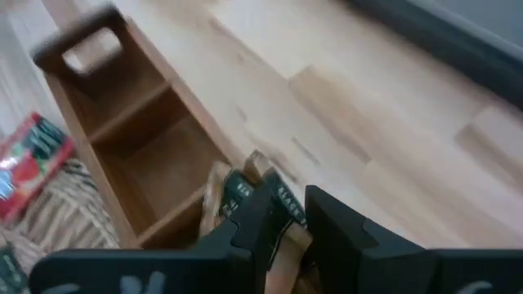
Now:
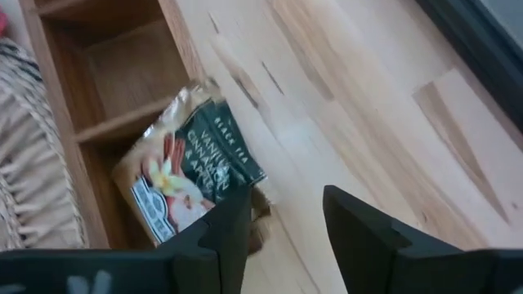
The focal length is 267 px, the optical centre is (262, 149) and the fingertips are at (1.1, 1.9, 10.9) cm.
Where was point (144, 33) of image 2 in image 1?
[175, 131]
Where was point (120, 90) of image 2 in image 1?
[163, 187]
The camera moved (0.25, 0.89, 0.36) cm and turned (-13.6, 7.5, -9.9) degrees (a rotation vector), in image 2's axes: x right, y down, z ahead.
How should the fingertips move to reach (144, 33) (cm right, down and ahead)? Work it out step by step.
In image 1: (175, 131)
Lens distortion: small
Corrected for the turn = (175, 131) rotated by (13.6, -7.5, 9.9) degrees = (139, 42)
Disparity in y = 42 − 33 = 9 px, too small to triangulate
Estimated depth ≈ 18.4 cm
Right of the camera = (x − centre x) × depth ÷ focal length = (144 − 262) × 18.4 ÷ 267 = -8.1 cm
Down from the camera = (y − centre y) × depth ÷ focal length = (33 − 149) × 18.4 ÷ 267 = -8.0 cm
From the fingertips = (right, down, depth) − fingertips = (-8.1, -8.0, 18.4) − (1.1, 1.9, 10.9) = (-9.2, -9.9, 7.5) cm
Is that point where the fingertips would close? no
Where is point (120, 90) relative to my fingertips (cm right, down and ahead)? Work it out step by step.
In image 1: (163, 187)
Lens distortion: small, but the point shifts too little to triangulate reliably
Estimated depth ≈ 17.8 cm
Right of the camera = (x − centre x) × depth ÷ focal length = (120 − 262) × 17.8 ÷ 267 = -9.5 cm
Down from the camera = (y − centre y) × depth ÷ focal length = (90 − 149) × 17.8 ÷ 267 = -3.9 cm
From the fingertips = (right, down, depth) − fingertips = (-9.5, -3.9, 17.8) − (1.1, 1.9, 10.9) = (-10.6, -5.8, 6.9) cm
Is that point where the fingertips would close? no
